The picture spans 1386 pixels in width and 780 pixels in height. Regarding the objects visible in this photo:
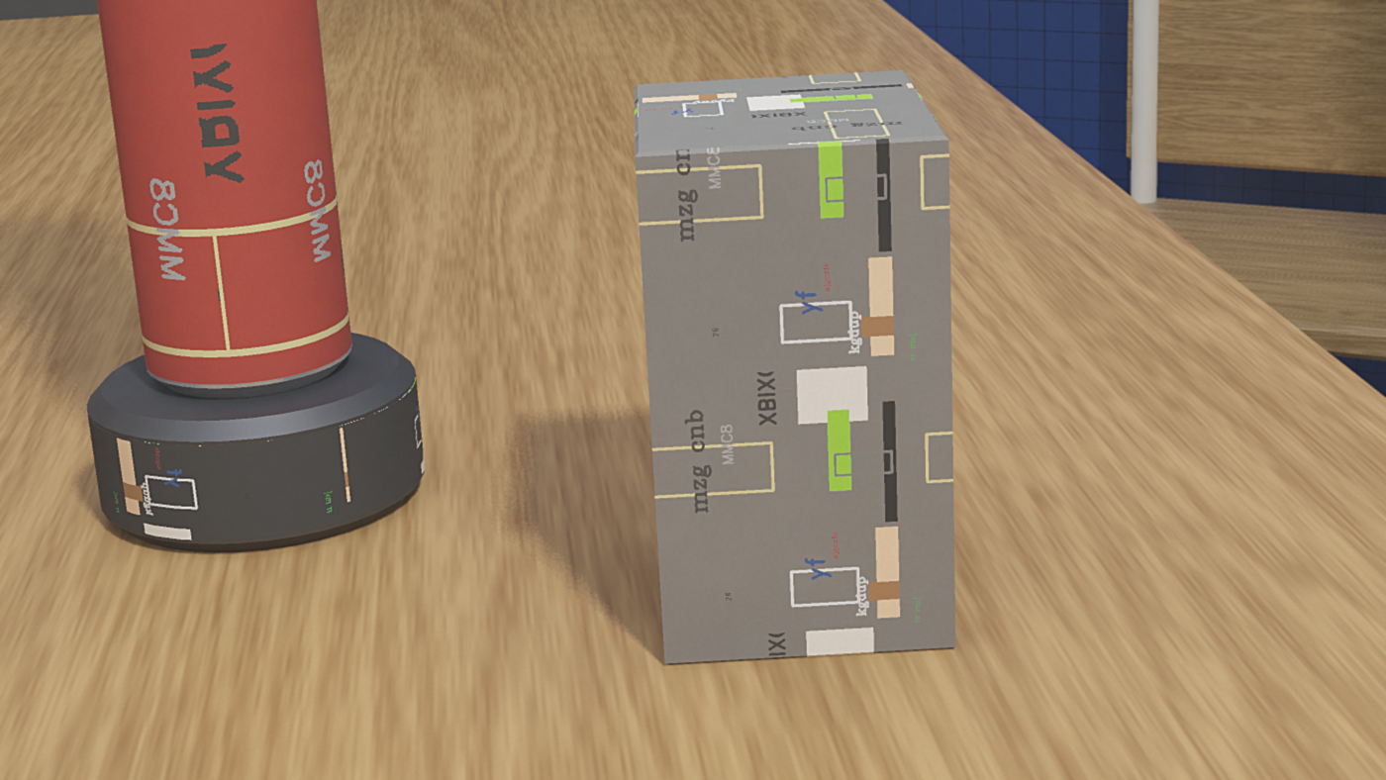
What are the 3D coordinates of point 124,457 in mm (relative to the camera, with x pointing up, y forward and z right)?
(-17, 555, -142)

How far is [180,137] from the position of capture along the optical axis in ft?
1.761

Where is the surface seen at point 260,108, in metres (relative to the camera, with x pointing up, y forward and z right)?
(0.068, 0.539, -0.105)

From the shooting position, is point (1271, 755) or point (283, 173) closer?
point (1271, 755)

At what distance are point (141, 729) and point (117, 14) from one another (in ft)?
0.577

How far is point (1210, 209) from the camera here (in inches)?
96.33

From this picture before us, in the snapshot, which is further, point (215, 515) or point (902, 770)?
point (215, 515)

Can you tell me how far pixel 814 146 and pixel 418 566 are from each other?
0.161 meters

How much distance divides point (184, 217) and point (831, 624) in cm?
19.1

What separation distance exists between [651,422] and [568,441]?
0.526 ft

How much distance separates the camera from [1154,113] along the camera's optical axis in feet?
8.062

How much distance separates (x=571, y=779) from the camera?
436 mm

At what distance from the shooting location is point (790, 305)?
45.7 centimetres

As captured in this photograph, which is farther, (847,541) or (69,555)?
(69,555)

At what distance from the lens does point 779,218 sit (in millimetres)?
451

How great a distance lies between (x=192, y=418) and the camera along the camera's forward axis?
1.800ft

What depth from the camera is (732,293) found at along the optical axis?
0.456 m
